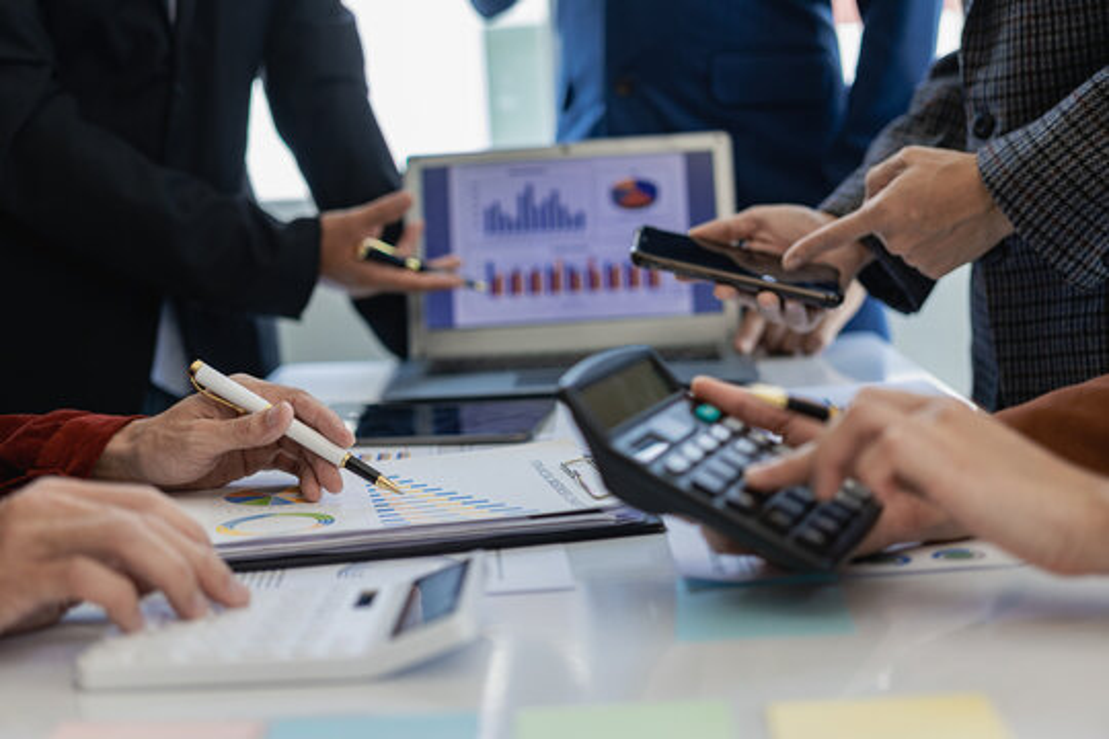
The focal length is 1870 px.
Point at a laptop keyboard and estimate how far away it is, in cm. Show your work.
Position in the image: (553, 360)
Edges: (428, 368), (719, 352)
Apparent size = √((719 − 428)² + (368 − 352)²) = 291 px
Physical size ≈ 26.5 cm
Distance = focal length × physical size ÷ apparent size = 1870 × 26.5 ÷ 291 = 170.3 cm
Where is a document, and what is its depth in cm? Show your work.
Position in the image: (422, 508)
Edges: (187, 512), (652, 520)
Apparent size = √((652 − 187)² + (520 − 512)²) = 465 px
Physical size ≈ 26.9 cm
Distance = focal length × physical size ÷ apparent size = 1870 × 26.9 ÷ 465 = 108.2 cm
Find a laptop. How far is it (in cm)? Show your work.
Position in the image: (561, 263)
Edges: (409, 321), (730, 206)
Apparent size = √((730 − 409)² + (321 − 206)²) = 341 px
Physical size ≈ 31.9 cm
Distance = focal length × physical size ÷ apparent size = 1870 × 31.9 ÷ 341 = 174.9 cm
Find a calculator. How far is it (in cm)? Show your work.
Position in the image: (298, 633)
Edges: (77, 670), (475, 604)
Apparent size = √((475 − 77)² + (670 − 604)²) = 403 px
Physical size ≈ 19.7 cm
Distance = focal length × physical size ÷ apparent size = 1870 × 19.7 ÷ 403 = 91.4 cm
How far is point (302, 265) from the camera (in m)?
1.692
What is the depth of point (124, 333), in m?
1.698
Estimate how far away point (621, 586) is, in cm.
99.7
